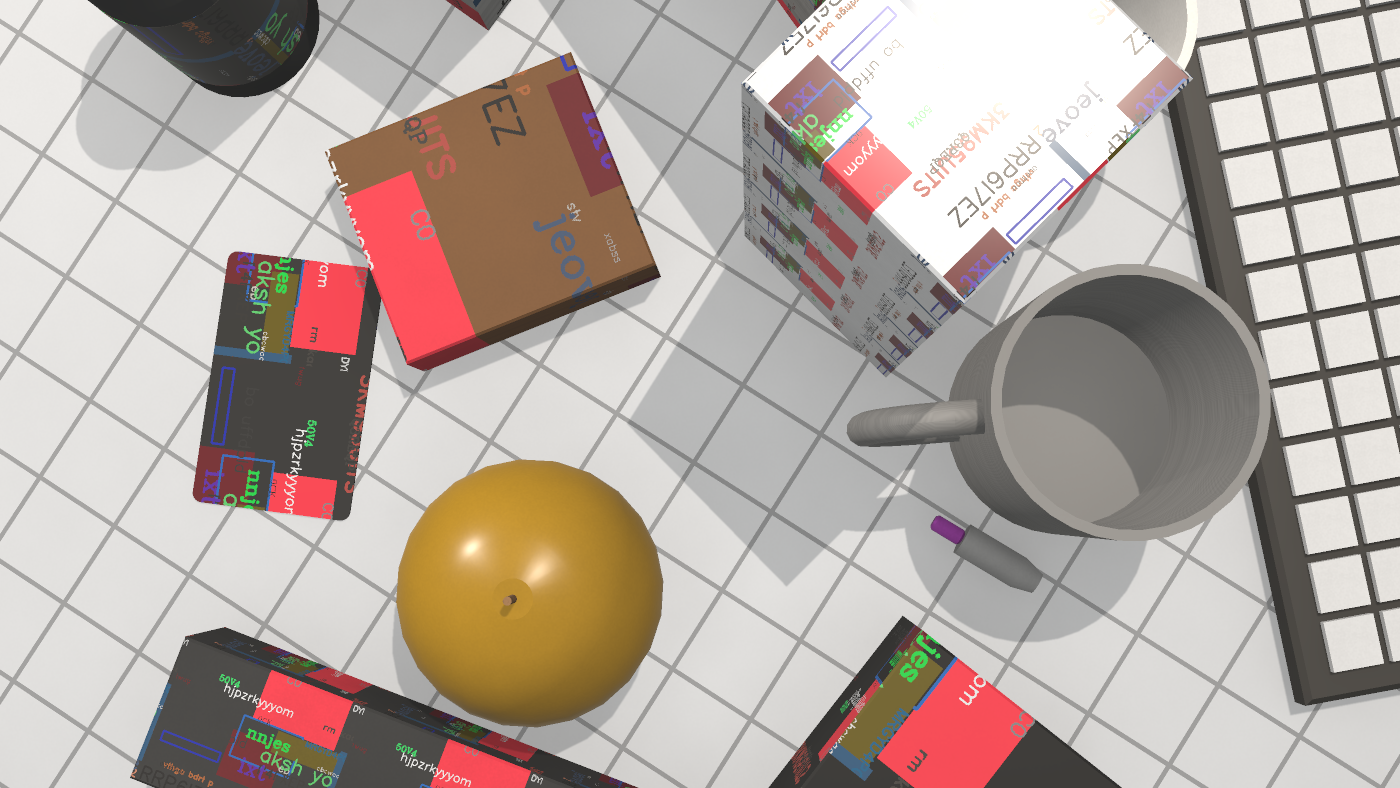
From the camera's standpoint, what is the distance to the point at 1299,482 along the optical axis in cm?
50.7

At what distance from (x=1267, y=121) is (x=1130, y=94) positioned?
206 mm

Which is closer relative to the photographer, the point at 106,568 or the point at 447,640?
the point at 447,640

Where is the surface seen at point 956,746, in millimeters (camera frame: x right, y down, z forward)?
(74, 102, 459)

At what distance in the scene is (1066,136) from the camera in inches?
13.25

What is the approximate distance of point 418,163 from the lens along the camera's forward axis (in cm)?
51.1

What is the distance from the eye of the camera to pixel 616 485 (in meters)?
0.531

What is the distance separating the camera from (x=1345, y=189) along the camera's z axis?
0.516 m

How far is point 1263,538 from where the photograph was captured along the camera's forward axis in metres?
0.517

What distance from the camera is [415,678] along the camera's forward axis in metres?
0.529

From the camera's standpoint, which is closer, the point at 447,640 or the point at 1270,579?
the point at 447,640

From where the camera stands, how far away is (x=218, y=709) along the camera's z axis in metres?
0.491

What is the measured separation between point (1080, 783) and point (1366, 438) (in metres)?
0.151

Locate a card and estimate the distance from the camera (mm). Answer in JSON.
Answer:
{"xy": [288, 386], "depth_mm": 536}

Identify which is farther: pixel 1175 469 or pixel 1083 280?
pixel 1175 469

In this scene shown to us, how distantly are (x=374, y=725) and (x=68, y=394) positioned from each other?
161 millimetres

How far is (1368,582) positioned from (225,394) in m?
0.381

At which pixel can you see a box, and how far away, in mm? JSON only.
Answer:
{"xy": [492, 214], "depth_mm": 509}

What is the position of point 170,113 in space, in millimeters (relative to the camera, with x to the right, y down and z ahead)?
(-182, -96, 545)
